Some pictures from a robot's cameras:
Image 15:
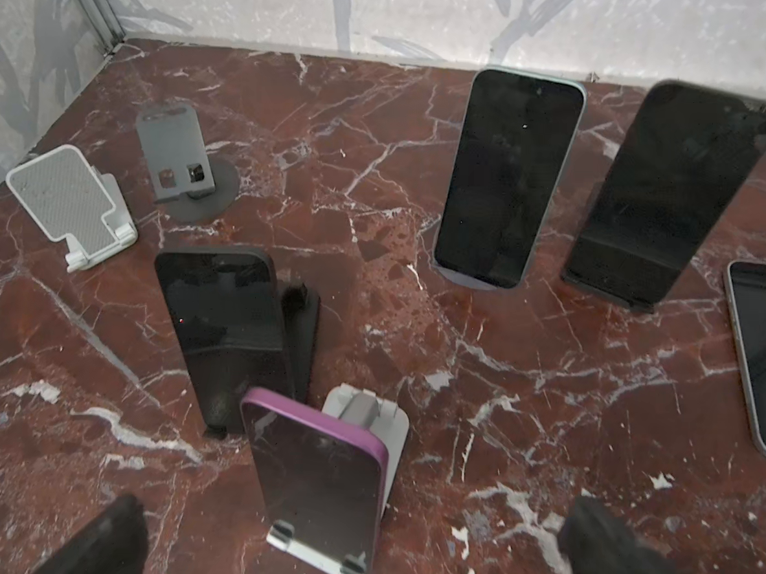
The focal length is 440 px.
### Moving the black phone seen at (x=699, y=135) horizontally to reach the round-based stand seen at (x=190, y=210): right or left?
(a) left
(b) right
(a)

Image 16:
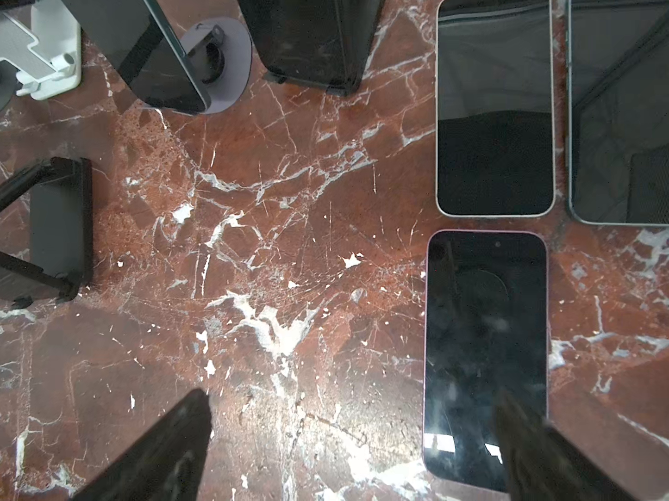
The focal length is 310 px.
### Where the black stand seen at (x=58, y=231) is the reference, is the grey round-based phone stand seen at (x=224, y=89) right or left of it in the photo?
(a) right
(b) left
(a)

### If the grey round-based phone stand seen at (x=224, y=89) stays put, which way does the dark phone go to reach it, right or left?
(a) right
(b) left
(b)

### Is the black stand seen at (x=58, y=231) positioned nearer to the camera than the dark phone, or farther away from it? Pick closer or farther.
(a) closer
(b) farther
(b)

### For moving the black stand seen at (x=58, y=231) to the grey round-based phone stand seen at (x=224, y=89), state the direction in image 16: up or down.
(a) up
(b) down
(a)

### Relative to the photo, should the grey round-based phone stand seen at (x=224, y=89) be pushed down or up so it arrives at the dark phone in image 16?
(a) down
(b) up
(a)

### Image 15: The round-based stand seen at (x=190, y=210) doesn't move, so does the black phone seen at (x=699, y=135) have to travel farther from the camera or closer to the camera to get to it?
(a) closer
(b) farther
(b)

